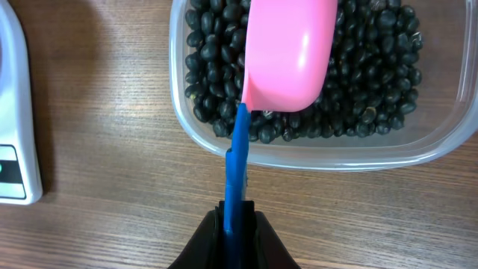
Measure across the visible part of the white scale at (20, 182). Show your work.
Physical size ~ 16.7 cm
Edges: (21, 28), (21, 204)
Size in pixels = 204 - 28 = 176 px
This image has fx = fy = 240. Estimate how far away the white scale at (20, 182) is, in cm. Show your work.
Depth = focal length * physical size / size in pixels = 240 * 16.7 / 176 = 22.8 cm
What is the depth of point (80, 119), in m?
0.23
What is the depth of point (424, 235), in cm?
19.0
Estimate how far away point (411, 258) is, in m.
0.19
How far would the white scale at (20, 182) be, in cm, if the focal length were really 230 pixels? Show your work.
Depth = focal length * physical size / size in pixels = 230 * 16.7 / 176 = 21.8 cm
